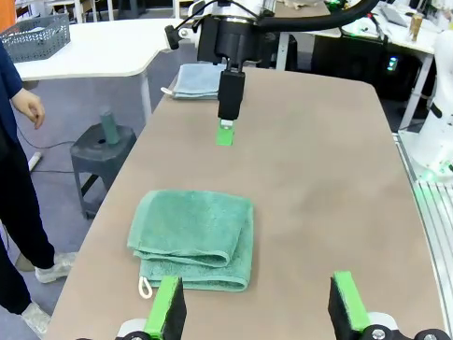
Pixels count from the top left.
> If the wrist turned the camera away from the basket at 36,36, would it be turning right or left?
right
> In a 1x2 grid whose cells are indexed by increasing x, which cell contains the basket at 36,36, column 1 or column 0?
column 0
